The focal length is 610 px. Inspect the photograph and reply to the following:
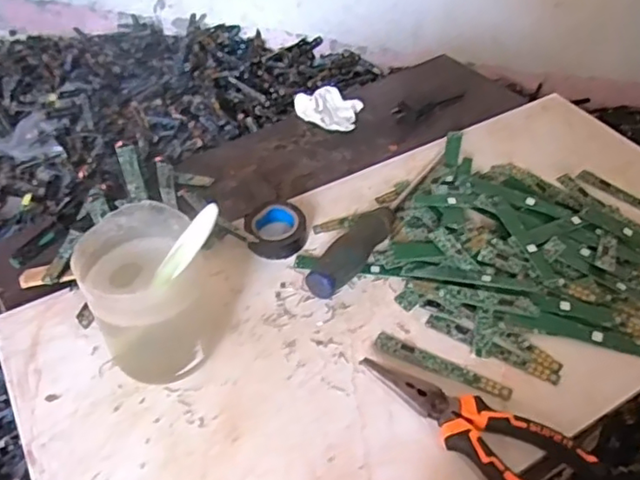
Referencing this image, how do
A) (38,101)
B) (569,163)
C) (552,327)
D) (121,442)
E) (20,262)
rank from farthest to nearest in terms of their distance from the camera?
1. (38,101)
2. (569,163)
3. (20,262)
4. (552,327)
5. (121,442)

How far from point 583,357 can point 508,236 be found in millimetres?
114

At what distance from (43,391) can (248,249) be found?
0.600 ft

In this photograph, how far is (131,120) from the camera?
1.289 m

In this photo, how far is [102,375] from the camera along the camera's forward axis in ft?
1.394

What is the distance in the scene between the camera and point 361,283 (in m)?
0.487

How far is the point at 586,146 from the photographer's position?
603 mm

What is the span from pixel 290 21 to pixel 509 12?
0.474 meters

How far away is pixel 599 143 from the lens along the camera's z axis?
60.1cm

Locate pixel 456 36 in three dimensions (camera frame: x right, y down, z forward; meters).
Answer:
(0.288, -0.429, 1.281)

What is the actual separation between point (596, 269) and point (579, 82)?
90.5 cm

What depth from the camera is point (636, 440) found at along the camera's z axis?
2.580ft

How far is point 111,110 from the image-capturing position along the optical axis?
1.315 m

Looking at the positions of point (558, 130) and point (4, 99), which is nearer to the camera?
point (558, 130)

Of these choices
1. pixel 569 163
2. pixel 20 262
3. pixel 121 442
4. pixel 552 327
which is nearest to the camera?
pixel 121 442

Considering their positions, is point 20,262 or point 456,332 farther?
point 20,262

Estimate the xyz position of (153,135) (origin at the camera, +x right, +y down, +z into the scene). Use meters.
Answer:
(-0.343, -0.216, 1.259)

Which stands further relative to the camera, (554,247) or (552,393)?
(554,247)

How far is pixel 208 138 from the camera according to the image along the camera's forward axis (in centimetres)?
122.6

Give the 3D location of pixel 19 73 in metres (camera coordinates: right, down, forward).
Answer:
(-0.678, -0.376, 1.383)

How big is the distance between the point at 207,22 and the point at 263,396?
120.2cm

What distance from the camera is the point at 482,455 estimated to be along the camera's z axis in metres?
0.372

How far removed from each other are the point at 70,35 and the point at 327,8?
0.682 meters
